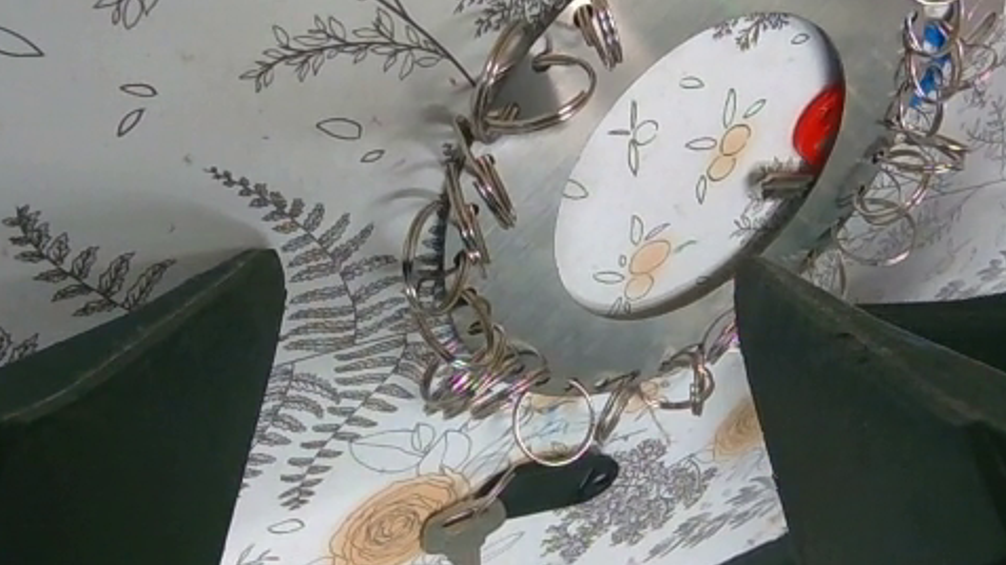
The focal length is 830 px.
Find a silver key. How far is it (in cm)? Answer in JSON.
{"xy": [456, 532], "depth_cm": 23.3}
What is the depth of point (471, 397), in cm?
20.6
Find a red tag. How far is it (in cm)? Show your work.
Location: (817, 127)
Opposite edges: (804, 158), (833, 86)
Apparent size = sqrt((833 - 804)^2 + (158 - 86)^2) = 78 px
True size ≈ 2.1 cm
Depth = focal length * true size / apparent size = 830 * 2.1 / 78 = 22.3 cm
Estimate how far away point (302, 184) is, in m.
0.145
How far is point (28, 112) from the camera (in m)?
0.115
